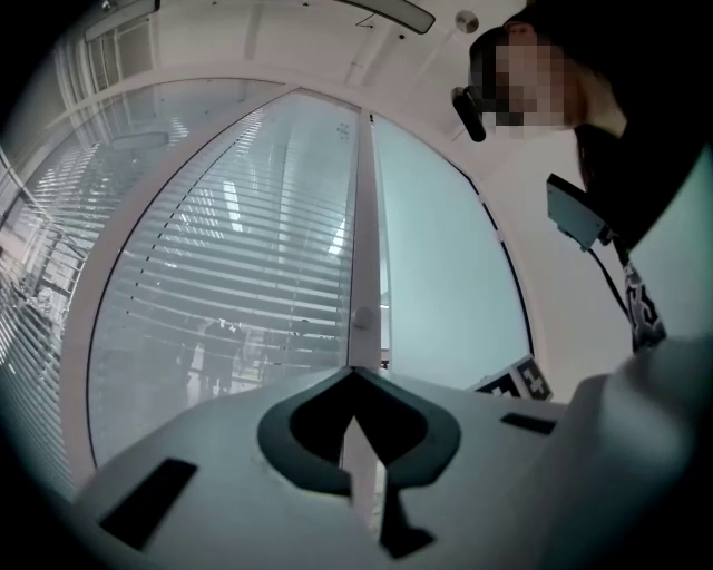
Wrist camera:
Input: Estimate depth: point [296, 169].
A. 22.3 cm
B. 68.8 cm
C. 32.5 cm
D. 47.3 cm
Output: C
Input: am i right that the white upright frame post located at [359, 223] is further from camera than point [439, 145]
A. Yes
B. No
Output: B
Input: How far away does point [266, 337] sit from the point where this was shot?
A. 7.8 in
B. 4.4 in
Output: A
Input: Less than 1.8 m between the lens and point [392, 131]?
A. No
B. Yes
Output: B
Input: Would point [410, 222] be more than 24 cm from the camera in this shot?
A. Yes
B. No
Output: A
